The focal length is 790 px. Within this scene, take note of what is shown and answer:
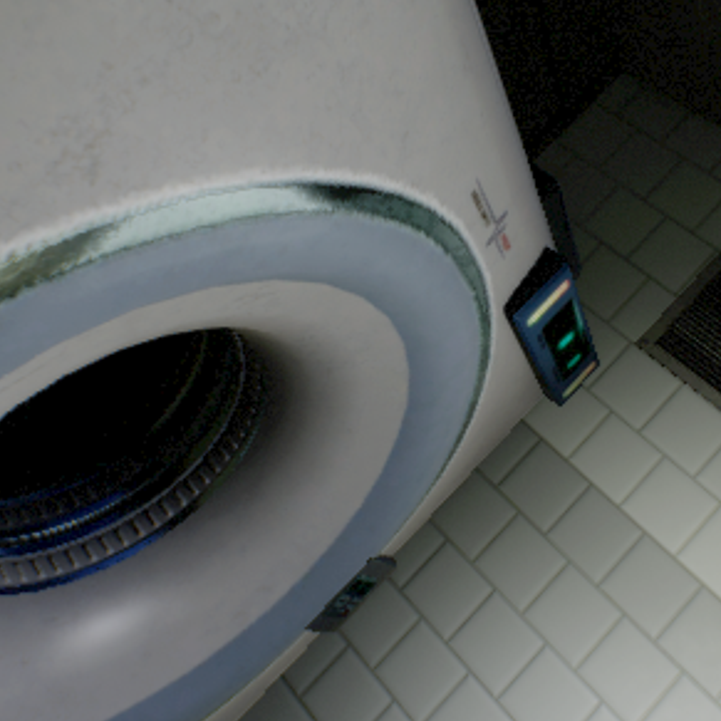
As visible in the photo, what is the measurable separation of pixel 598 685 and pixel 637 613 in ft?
0.86

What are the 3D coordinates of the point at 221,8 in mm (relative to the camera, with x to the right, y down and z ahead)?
(-158, -423, 980)

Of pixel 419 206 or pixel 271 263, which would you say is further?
pixel 419 206

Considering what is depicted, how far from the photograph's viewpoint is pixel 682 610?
2493 mm

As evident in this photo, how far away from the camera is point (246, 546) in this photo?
6.91ft

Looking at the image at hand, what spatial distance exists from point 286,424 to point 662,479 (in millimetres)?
1415

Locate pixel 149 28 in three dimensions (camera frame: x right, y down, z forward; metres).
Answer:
(-0.23, -0.38, 0.95)

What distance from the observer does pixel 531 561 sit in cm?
274

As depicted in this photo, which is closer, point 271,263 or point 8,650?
point 271,263

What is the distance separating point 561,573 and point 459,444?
815mm

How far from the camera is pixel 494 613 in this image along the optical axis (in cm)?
273

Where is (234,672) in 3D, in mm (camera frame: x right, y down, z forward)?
(-302, 804, 2171)

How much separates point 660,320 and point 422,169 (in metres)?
1.81

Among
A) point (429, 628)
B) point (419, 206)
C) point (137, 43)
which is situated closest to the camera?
point (137, 43)

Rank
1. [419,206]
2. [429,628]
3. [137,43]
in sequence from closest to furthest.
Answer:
[137,43] → [419,206] → [429,628]

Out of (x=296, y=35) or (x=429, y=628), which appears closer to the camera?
(x=296, y=35)

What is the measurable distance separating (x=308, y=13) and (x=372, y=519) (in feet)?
4.68

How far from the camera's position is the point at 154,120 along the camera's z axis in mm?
1012

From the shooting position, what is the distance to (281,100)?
110 centimetres

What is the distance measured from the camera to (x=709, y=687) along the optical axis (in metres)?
2.39

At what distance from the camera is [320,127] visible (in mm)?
1168

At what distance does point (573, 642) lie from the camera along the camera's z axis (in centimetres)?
260

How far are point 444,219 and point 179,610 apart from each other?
1.20m
